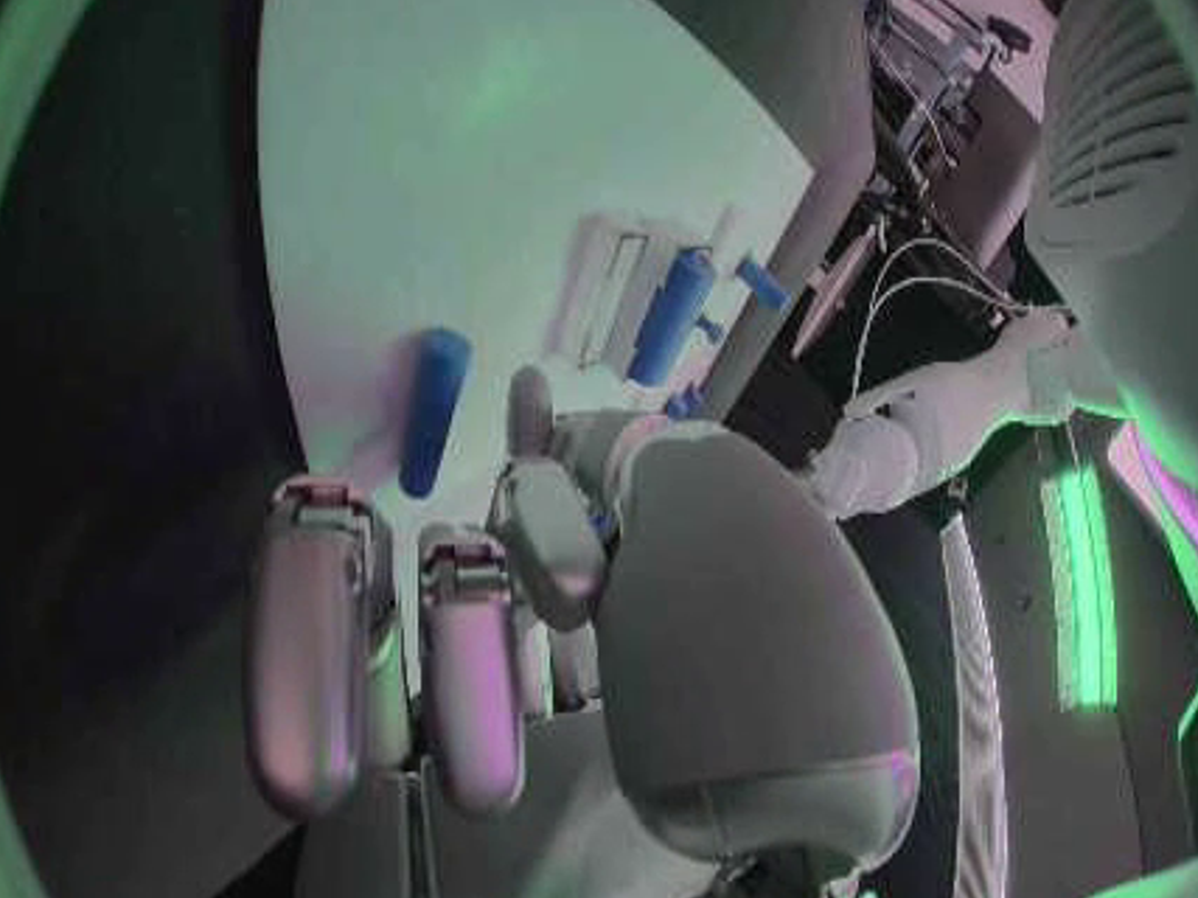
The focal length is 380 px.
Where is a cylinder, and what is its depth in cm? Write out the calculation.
Pixel: (430, 411)
Opposite edges: (413, 498), (447, 330)
Span in pixels = sqrt((447 - 413)**2 + (498 - 330)**2) = 171 px
Actual span ~ 5.3 cm
Depth = focal length * actual span / span in pixels = 380 * 5.3 / 171 = 11.8 cm
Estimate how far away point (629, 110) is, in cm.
10.6
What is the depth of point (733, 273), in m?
0.262
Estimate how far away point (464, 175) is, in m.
0.084
